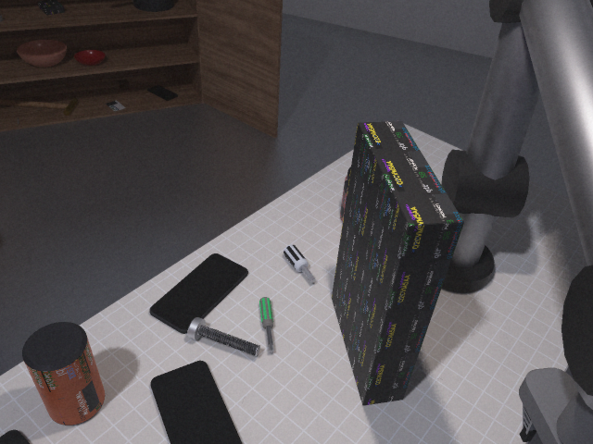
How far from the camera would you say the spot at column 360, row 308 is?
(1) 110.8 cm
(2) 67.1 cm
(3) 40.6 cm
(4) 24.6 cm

2

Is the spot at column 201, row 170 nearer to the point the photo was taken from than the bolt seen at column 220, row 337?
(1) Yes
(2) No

2

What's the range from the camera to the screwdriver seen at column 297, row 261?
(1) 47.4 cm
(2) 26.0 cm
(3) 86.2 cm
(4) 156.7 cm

3

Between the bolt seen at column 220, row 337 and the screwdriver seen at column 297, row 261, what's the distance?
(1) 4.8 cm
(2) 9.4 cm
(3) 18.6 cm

3

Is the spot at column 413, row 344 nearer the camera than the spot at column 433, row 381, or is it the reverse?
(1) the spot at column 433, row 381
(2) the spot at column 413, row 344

2

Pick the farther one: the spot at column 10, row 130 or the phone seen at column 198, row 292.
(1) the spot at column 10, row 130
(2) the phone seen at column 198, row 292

1

